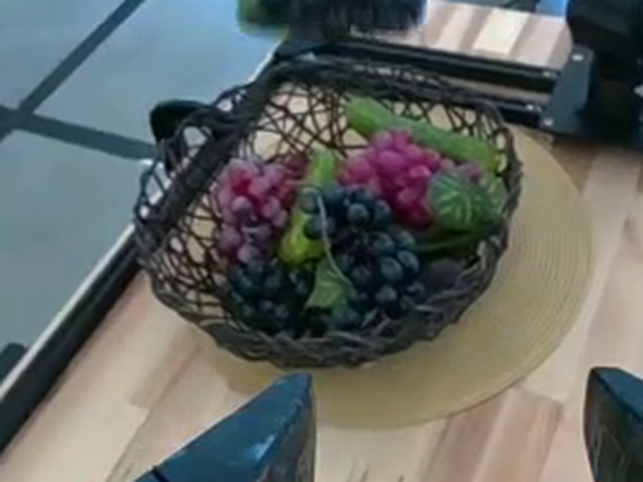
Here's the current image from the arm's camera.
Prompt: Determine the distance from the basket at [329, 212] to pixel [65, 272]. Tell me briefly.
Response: The distance is about 149.3 cm.

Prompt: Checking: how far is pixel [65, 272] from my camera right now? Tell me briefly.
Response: Its depth is about 192.7 cm.

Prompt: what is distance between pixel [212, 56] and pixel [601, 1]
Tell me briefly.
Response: It comes to 191.9 cm.

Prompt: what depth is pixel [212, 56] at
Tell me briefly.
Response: It's about 245.3 cm away.

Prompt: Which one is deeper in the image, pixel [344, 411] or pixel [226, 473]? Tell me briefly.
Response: The more distant is pixel [344, 411].

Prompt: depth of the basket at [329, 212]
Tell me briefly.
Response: 57.4 cm, roughly.

